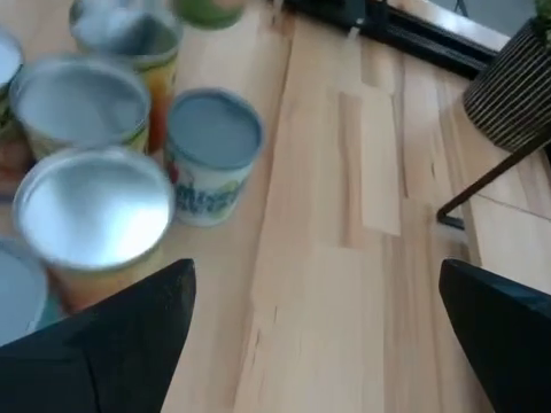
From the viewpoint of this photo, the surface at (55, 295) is 7.7 inches away.
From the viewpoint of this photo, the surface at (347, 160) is 15.0 inches away.
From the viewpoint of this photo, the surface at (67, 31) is 13.9 inches away.
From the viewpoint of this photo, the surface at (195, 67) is 15.0 inches away.
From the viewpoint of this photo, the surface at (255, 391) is 9.8 inches away.
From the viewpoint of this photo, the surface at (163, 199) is 7.4 inches away.
